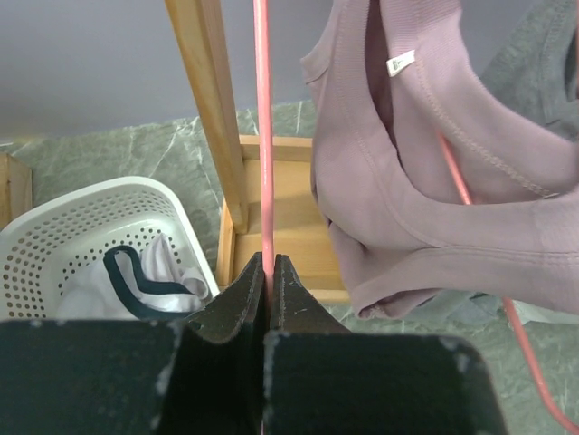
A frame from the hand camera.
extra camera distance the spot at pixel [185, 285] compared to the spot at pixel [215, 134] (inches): 5.9
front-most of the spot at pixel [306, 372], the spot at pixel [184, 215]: spot at pixel [306, 372]
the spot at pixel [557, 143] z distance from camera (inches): 5.0
